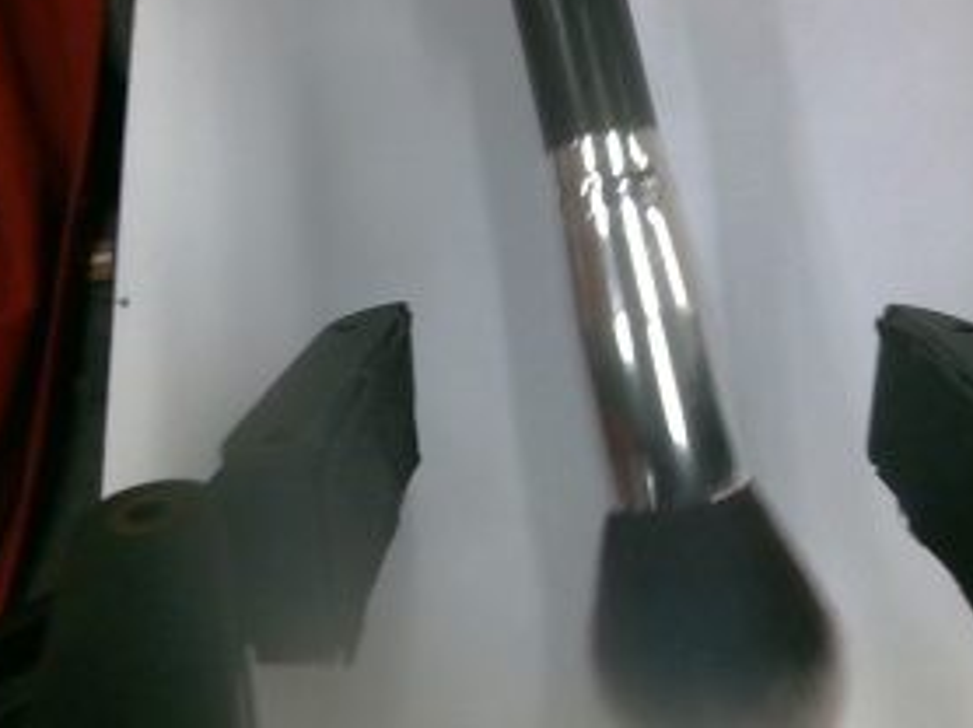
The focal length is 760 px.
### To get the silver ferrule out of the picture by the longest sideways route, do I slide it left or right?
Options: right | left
left

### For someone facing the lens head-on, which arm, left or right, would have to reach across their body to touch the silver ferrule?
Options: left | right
right

